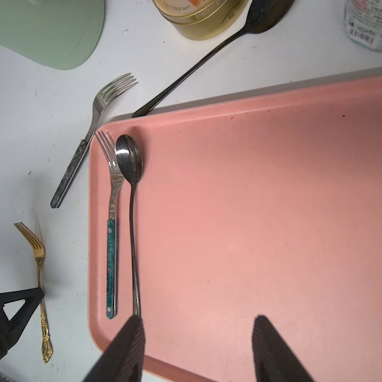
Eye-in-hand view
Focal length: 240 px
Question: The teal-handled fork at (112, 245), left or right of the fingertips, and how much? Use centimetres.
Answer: Just about 10.7 cm to the left.

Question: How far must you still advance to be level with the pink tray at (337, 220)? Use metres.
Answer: 0.108 m more.

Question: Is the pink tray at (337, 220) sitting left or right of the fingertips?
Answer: It's right for the pink tray at (337, 220).

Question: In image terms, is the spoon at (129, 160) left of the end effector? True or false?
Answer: true

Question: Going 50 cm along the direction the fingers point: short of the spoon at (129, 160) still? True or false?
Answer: false

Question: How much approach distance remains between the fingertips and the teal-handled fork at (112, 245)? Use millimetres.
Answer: Roughly 176 mm.

